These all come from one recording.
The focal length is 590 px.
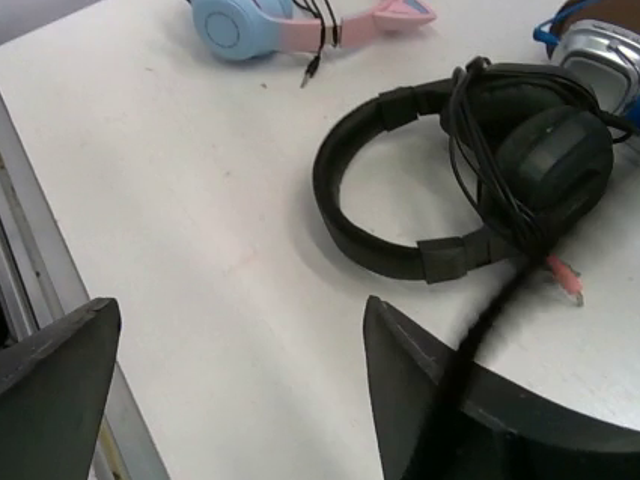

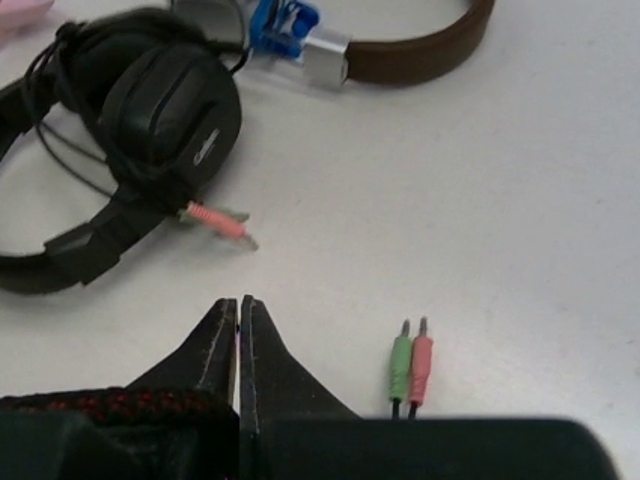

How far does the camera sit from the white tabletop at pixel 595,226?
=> Approximately 30.5 cm.
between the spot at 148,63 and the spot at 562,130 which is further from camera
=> The spot at 562,130.
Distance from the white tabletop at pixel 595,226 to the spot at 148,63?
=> Approximately 23.8 cm.
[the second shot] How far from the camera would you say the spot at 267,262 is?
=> Approximately 30.8 cm.
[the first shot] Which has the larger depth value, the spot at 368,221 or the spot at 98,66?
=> The spot at 98,66.
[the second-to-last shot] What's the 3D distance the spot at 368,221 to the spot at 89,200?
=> Approximately 21.9 cm.
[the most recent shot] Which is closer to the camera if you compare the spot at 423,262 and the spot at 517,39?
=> The spot at 423,262.
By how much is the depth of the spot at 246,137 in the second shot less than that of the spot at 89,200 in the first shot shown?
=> 9.1 cm.
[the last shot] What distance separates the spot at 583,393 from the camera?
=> Approximately 25.8 cm.
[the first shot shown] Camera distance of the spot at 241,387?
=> Approximately 34.8 cm.
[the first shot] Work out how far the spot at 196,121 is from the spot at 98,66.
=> Approximately 14.5 cm.
